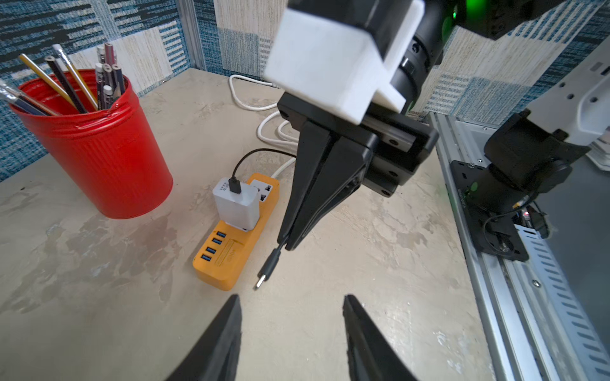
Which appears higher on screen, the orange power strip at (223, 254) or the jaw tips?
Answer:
The orange power strip at (223, 254) is higher in the 2D image.
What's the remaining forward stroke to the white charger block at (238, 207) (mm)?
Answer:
149 mm along the approach axis.
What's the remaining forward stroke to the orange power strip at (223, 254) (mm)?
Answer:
128 mm along the approach axis.
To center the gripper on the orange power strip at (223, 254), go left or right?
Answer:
Looks like left.
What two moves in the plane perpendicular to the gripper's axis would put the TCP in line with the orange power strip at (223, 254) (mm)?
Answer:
To line the gripper up with the orange power strip at (223, 254) in its own frame, it should move 85 mm left and 95 mm down.
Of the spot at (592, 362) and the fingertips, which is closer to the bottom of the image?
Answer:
The spot at (592, 362) is nearer the bottom of the image than the fingertips.
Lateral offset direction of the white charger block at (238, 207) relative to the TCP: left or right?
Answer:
The answer is left.
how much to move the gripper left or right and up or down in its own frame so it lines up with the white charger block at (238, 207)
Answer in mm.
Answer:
It's 66 mm left and 46 mm down in the gripper's frame.
